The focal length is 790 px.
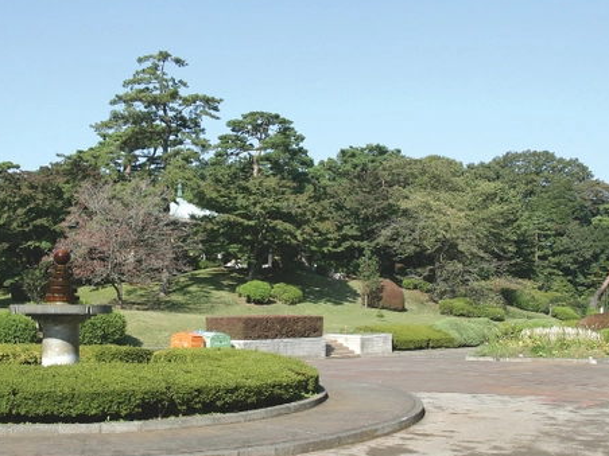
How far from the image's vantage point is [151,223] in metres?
37.5

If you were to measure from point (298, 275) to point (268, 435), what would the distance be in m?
39.3

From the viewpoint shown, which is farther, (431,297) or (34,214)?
(431,297)

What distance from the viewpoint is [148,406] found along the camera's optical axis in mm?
10887

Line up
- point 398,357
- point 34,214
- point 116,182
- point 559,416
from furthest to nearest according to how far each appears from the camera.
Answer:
point 116,182 > point 34,214 > point 398,357 > point 559,416

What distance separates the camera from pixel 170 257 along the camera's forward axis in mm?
37060

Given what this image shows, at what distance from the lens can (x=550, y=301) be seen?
57345mm

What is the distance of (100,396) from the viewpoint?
10288 millimetres

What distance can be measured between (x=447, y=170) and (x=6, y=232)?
105ft

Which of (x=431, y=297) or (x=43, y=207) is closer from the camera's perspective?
(x=43, y=207)

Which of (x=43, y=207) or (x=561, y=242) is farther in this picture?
(x=561, y=242)

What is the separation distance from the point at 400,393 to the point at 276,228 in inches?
1080

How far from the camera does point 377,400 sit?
14376 mm

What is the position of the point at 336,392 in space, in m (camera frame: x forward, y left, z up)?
(15.60, -0.62, -3.24)

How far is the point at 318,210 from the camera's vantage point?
44924mm

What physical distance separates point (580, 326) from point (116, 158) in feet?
101

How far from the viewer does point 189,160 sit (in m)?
48.8

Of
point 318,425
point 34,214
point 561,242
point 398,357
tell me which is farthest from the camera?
point 561,242

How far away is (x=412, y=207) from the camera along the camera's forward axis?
49.0 meters

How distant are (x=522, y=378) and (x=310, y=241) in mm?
24702

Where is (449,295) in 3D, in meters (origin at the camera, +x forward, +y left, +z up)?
(48.45, -8.71, -4.08)

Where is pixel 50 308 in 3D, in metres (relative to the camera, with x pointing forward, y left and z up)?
(12.34, 4.04, -1.28)

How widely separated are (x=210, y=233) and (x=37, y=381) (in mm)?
33112
